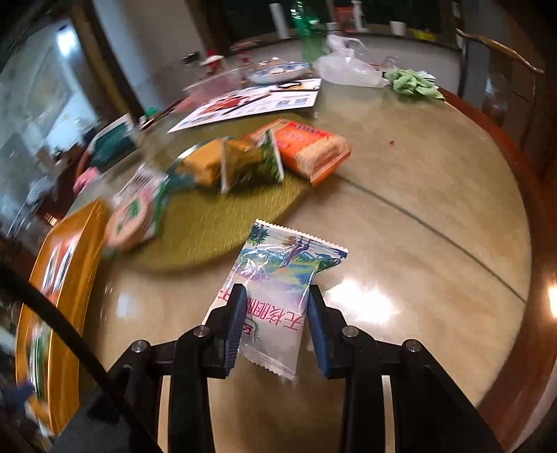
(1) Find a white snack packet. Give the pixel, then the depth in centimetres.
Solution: (278,278), 12.2 centimeters
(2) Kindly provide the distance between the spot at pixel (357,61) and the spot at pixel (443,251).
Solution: 36.7 centimeters.
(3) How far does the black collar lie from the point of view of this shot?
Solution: Black collar not found.
